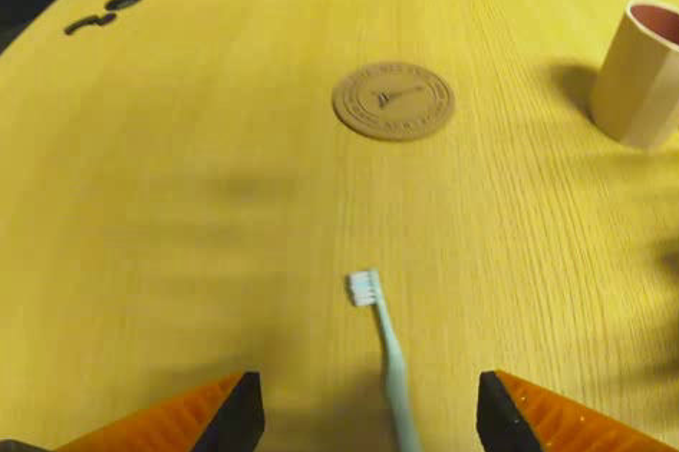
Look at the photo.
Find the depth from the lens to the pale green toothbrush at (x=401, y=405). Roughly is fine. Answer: Roughly 21 cm.
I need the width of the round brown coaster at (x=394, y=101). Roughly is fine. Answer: Close to 10 cm.
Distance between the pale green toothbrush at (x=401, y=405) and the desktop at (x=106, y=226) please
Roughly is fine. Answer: Roughly 24 cm in a straight line.
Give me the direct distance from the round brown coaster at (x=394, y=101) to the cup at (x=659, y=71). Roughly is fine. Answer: 21 cm or so.
